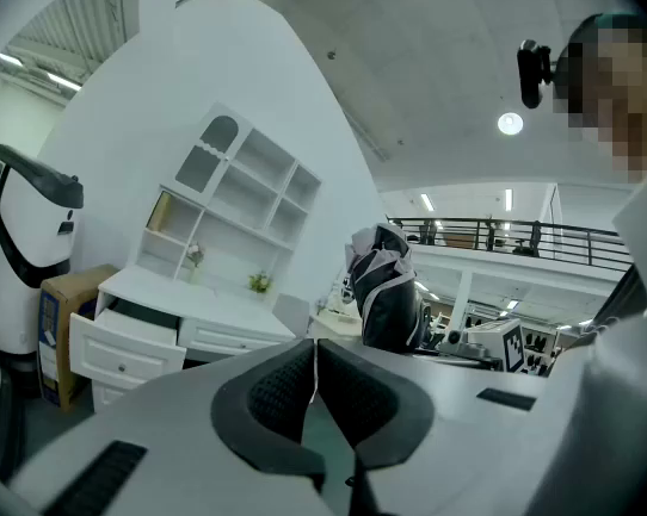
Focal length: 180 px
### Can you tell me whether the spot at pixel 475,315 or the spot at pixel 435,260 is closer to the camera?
the spot at pixel 475,315

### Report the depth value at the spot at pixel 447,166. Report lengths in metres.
4.8 m

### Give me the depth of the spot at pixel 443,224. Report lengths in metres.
4.7 m

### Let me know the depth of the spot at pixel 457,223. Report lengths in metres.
4.3 m

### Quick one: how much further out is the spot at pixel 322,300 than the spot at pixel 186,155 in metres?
1.2 m

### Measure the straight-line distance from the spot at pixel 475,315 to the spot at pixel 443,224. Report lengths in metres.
2.7 m

